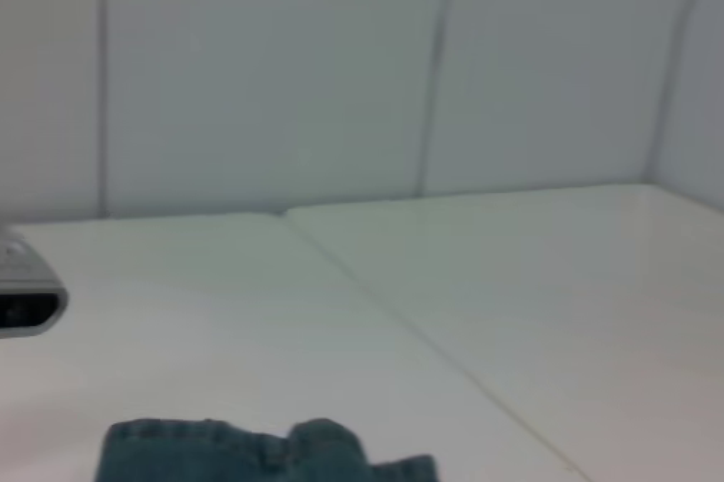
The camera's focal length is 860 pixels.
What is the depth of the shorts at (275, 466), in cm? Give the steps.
Actual size ≈ 20.2 cm
Endpoints: (99, 466), (434, 466)
Size in the image = 434 - 99 = 335 px
Depth = focal length * actual size / size in the image = 860 * 20.2 / 335 = 51.9 cm
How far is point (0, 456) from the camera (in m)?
0.52
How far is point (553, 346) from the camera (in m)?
0.73
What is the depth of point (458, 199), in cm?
107.6
